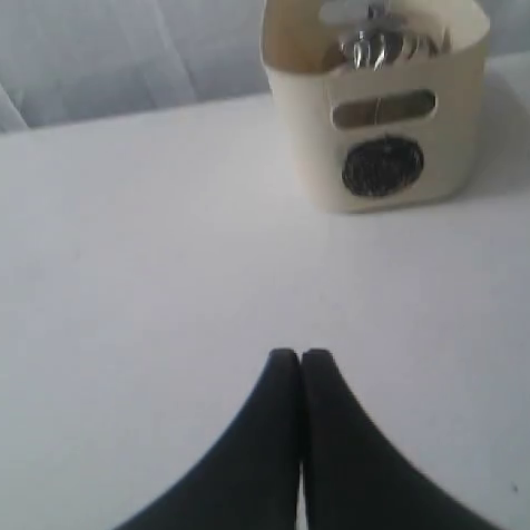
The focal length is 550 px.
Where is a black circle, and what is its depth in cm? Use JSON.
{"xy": [381, 166], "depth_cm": 44.8}
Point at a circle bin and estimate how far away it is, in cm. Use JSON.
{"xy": [384, 138], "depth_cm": 42.7}
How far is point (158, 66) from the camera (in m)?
0.758
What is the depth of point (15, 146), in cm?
71.8
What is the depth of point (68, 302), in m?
0.470
